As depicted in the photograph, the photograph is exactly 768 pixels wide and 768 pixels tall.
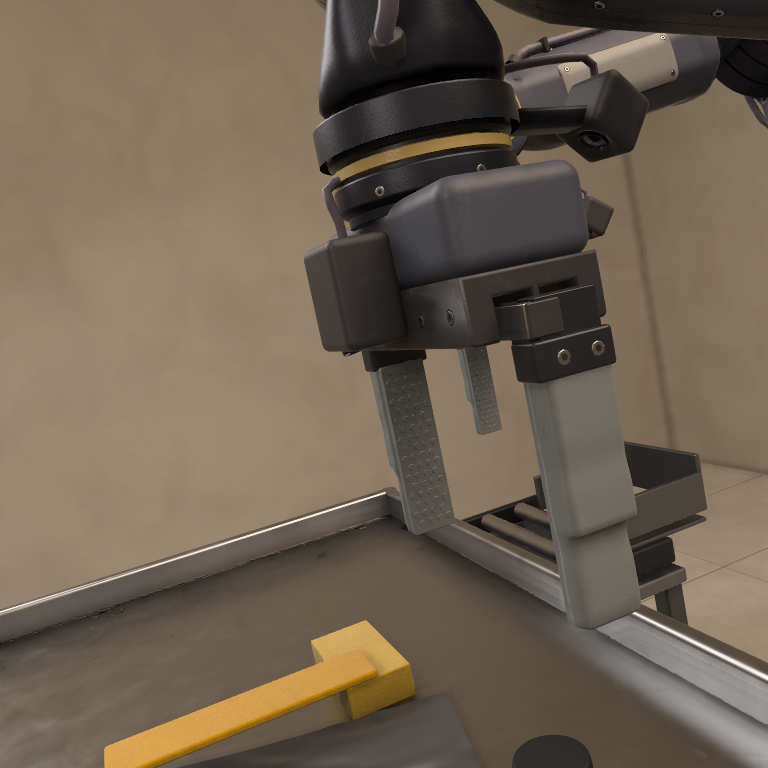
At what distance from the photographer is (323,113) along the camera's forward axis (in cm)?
24.3

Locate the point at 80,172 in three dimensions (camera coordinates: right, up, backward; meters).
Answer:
(-1.227, 0.855, -2.978)

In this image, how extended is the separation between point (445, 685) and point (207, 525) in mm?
2626

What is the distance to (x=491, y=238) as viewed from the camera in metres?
0.202

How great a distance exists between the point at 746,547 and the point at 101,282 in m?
2.775

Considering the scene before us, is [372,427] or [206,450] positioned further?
[372,427]

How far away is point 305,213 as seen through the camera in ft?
10.906

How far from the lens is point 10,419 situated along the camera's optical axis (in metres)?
2.924

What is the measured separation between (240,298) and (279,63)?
1054 millimetres

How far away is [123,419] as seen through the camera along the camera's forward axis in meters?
3.078

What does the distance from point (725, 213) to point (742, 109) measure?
0.460 metres

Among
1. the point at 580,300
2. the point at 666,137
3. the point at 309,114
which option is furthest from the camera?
the point at 666,137

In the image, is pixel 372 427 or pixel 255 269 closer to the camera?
pixel 255 269

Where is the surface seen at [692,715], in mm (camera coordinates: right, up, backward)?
(263, -282, -627)

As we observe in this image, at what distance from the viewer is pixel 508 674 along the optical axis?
0.749 meters

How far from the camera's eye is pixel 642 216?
394.3 centimetres

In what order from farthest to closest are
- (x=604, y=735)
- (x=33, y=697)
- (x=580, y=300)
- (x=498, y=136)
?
(x=33, y=697) → (x=604, y=735) → (x=498, y=136) → (x=580, y=300)

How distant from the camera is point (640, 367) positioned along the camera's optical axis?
4045 millimetres

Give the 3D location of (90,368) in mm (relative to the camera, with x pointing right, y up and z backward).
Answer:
(-1205, 64, -3023)

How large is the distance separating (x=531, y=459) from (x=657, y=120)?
1.820 m

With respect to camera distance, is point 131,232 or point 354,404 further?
point 354,404

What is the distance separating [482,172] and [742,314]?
12.146 ft

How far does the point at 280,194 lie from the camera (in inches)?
129.09
